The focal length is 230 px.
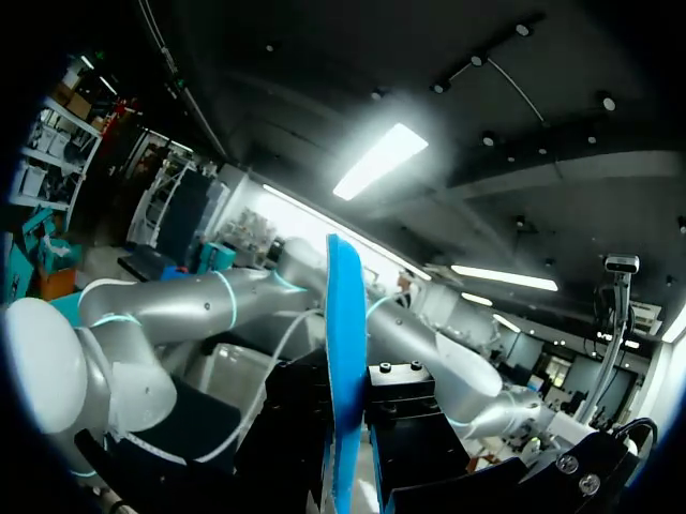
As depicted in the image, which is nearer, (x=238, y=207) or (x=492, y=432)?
(x=492, y=432)

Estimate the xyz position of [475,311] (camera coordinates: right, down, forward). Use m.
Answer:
(3.392, 1.286, 5.362)

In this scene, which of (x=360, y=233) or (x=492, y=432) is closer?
(x=492, y=432)

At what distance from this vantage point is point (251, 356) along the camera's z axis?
1.16m

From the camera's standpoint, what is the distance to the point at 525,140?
1435mm

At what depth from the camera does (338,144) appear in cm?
327.5

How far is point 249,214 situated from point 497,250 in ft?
18.47

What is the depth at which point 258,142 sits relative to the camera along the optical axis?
4283 mm

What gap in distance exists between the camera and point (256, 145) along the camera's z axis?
4.43m

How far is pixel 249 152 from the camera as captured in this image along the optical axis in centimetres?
493.2

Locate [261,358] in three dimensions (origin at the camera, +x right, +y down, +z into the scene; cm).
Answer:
(-51.9, 55.5, 117.5)

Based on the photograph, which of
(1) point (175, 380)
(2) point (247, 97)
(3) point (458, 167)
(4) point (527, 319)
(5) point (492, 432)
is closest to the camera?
(5) point (492, 432)

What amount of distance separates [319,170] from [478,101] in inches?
137.25

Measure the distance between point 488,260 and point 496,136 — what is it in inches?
123.24

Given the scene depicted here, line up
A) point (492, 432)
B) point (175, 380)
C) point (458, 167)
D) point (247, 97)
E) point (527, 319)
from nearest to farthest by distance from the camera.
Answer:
1. point (492, 432)
2. point (175, 380)
3. point (458, 167)
4. point (247, 97)
5. point (527, 319)

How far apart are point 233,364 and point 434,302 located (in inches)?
203.46

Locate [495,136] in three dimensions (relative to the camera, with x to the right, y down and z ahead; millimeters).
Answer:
(1475, -1283, 1668)

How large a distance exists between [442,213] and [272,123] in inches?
135.80

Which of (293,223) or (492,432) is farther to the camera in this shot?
(293,223)

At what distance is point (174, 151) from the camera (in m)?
3.45

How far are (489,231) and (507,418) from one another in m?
3.67

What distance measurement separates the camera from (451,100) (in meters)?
1.60

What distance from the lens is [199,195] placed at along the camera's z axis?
152.5 centimetres
